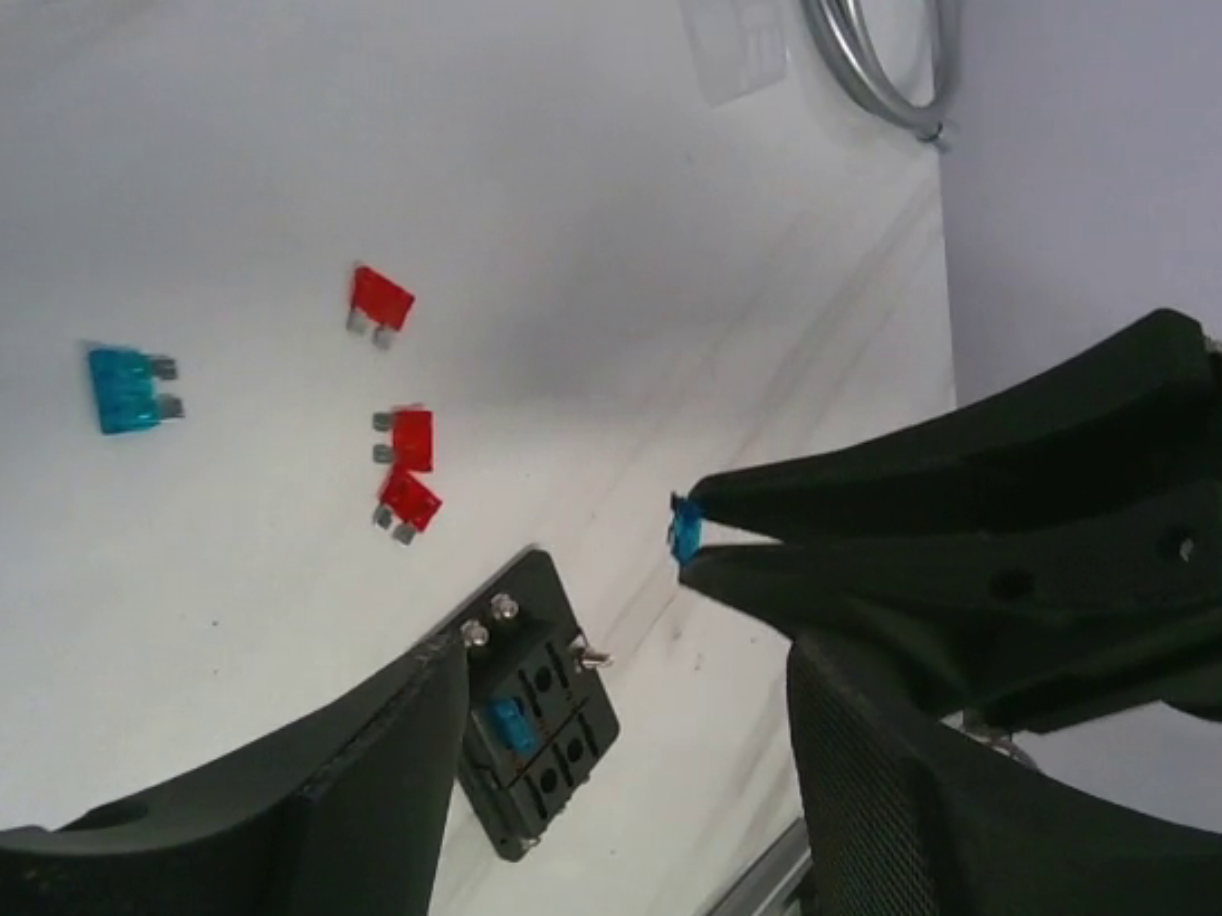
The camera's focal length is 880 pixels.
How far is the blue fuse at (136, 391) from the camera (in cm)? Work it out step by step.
Real span: about 1.8 cm
Opposite edges: (130, 350), (142, 429)
Span in the image = sqrt((142 - 130)^2 + (429 - 350)^2) = 80 px
Distance = focal length * real span / span in the image = 880 * 1.8 / 80 = 19.8 cm
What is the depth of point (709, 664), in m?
0.403
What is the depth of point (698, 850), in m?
0.399
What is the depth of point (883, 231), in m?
0.565
